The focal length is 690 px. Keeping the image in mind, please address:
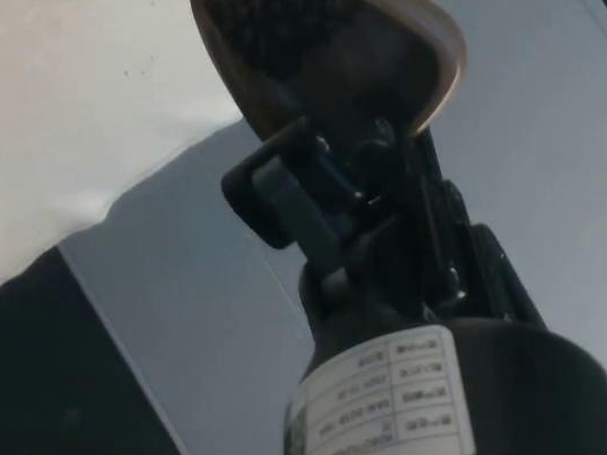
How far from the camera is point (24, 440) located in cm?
136.9

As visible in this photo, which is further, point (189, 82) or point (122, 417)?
point (122, 417)

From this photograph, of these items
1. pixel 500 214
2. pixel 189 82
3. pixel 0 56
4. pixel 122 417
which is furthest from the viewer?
pixel 122 417

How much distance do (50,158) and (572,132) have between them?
1.01m

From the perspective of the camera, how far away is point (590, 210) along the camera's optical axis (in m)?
1.32

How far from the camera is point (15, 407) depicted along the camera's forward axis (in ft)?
4.53

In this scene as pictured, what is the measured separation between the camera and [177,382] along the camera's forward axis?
1.66 m

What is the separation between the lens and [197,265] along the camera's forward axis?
159.4cm

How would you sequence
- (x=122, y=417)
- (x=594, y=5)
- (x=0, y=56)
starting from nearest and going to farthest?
(x=0, y=56)
(x=594, y=5)
(x=122, y=417)

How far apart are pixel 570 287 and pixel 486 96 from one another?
1.324ft

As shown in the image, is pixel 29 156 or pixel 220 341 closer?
pixel 29 156

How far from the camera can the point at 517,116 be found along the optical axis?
52.61 inches

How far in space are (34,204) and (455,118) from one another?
885mm

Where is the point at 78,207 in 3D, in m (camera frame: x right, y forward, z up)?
(-0.265, 0.820, 0.024)

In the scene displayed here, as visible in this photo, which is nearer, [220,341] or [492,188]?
[492,188]

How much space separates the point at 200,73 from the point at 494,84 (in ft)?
2.75

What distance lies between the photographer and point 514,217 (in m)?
1.37

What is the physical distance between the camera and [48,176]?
26.31 inches

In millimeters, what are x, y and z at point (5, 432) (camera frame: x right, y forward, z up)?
(-571, 1341, -393)

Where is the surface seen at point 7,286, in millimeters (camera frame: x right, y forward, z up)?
(-635, 1501, -126)

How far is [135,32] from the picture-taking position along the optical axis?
19.74 inches

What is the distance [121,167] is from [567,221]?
2.977ft

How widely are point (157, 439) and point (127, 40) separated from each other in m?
1.32
